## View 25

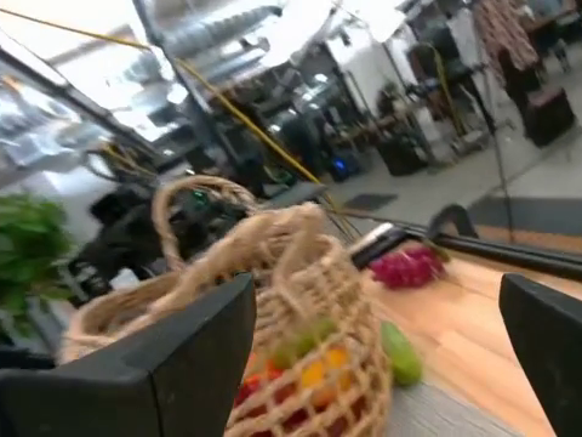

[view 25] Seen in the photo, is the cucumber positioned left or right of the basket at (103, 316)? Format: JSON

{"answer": "right"}

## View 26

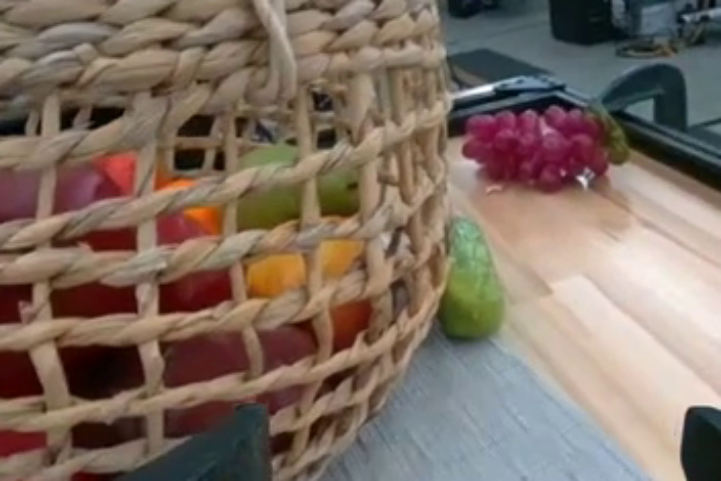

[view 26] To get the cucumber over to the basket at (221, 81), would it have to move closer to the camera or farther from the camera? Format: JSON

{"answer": "closer"}

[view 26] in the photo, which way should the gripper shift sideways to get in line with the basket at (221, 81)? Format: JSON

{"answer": "left"}

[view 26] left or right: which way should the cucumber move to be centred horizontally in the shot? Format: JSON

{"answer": "left"}

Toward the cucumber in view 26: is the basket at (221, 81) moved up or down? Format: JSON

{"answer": "down"}

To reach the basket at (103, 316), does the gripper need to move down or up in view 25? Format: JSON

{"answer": "down"}

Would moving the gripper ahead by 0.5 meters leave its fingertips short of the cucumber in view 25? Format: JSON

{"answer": false}

